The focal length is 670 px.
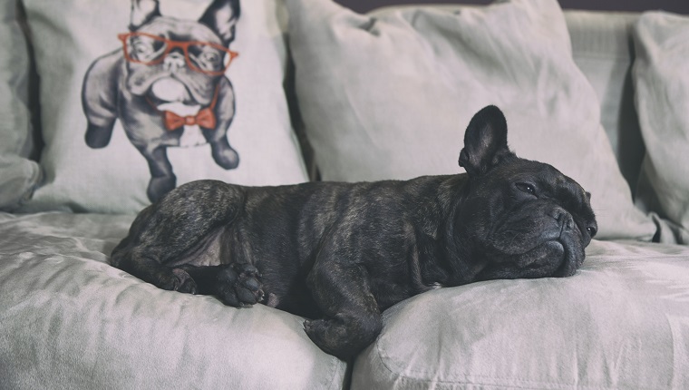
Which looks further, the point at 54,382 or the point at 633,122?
the point at 633,122

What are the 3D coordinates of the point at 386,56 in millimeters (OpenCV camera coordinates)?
(150, -491, 2377)

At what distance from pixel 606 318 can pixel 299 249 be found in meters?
0.82

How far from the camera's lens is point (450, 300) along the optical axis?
4.72ft

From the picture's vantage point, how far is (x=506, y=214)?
1592mm

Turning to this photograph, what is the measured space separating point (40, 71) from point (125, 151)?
47 cm

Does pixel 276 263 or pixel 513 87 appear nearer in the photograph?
pixel 276 263

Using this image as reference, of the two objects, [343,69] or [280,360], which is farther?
[343,69]

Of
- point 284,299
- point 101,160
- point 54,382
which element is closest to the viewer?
point 54,382

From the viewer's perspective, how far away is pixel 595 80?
2596 mm

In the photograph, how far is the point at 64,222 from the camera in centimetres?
218

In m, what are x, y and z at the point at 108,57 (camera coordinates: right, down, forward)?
(-0.82, -0.48, 2.33)

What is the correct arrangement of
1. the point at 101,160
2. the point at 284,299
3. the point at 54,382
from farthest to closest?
the point at 101,160 > the point at 284,299 > the point at 54,382

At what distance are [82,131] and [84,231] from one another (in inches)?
14.6

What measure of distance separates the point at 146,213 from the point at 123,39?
79 cm

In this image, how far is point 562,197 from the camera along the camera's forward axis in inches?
64.9

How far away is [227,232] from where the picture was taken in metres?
1.94

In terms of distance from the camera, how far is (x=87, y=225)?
2186 millimetres

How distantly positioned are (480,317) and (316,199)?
69 cm

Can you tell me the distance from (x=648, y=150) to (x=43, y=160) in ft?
6.97

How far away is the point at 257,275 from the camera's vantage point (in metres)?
1.65

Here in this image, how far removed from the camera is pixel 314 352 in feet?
4.72

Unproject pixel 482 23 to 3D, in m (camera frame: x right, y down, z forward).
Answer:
(0.50, -0.62, 2.42)
